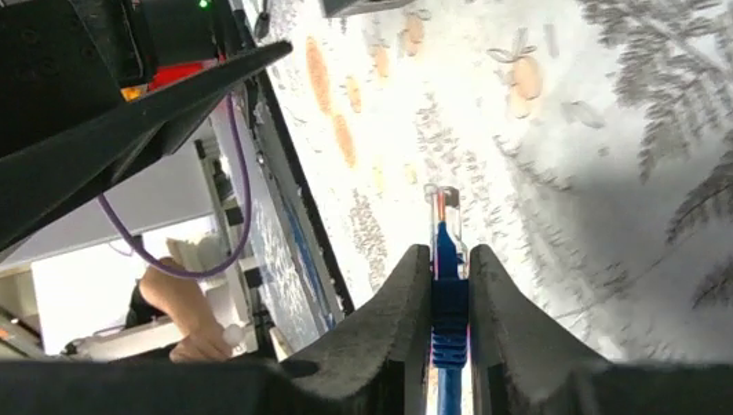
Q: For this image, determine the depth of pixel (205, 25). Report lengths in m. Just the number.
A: 0.536
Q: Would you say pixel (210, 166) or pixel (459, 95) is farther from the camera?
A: pixel (210, 166)
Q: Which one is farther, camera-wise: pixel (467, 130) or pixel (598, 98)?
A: pixel (467, 130)
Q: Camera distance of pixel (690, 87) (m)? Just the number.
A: 0.090
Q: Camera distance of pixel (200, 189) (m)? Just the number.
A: 2.530
